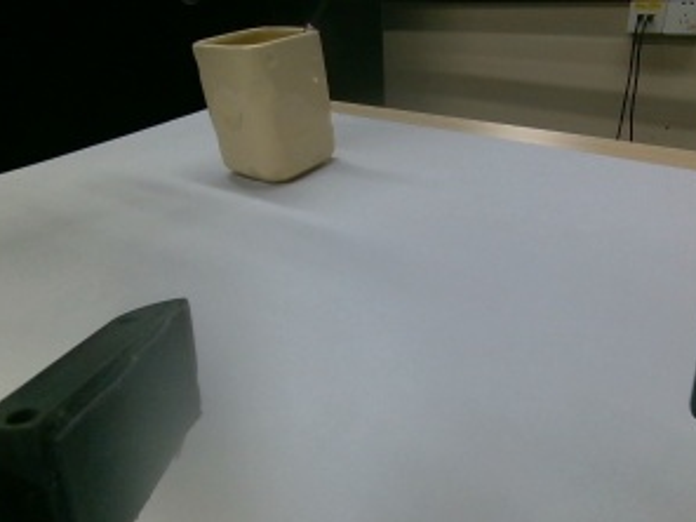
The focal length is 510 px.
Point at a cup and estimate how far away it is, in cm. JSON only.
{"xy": [264, 104], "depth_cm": 38.7}
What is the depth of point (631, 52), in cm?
130.5
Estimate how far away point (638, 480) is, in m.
0.176
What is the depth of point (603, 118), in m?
1.423
